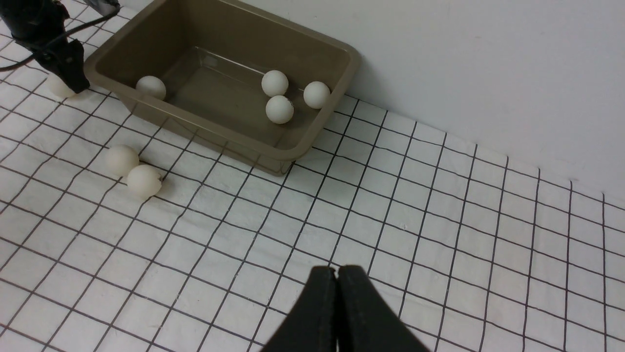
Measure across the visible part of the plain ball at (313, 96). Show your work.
True size ≈ 4.0 cm
Edges: (308, 106), (322, 82)
Apparent size = sqrt((322 - 308)^2 + (106 - 82)^2) = 28 px
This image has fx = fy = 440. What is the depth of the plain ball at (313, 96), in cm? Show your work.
Distance from the camera = focal length * true size / apparent size = 440 * 4.0 / 28 = 62.9 cm
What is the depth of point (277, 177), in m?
0.606
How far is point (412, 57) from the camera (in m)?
0.612
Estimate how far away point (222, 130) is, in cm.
52.7
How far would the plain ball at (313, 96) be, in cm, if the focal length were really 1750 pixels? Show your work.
Distance from the camera = focal length * true size / apparent size = 1750 * 4.0 / 28 = 250.0 cm
